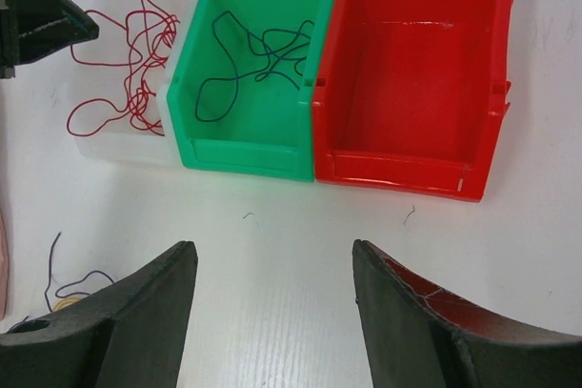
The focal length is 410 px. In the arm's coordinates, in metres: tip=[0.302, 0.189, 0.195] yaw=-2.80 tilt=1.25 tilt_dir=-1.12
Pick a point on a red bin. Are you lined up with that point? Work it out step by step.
Red bin: pixel (411, 88)
Where the gripper would land if lowered straight down: (352, 301)
Error right in the picture ≈ 0.062 m
Error up in the picture ≈ 0.175 m
Picture right, in the arm's axes = (cos(yaw), sin(yaw)) = (cos(-2.80), sin(-2.80)) = (-0.942, -0.335)
Picture up, in the arm's axes = (-sin(yaw), cos(yaw)) = (0.335, -0.942)
Move = error right × picture right + error up × picture up = 0.062 × (-0.942, -0.335) + 0.175 × (0.335, -0.942) = (0.000, -0.186) m
Goal = tip + move = (0.302, 0.189) + (0.000, -0.186) = (0.302, 0.003) m
Length of the move = √(0.000² + (-0.186)²) = 0.186 m
Lined up (within 0.02 m)? 0.186 ≥ 0.02, so no
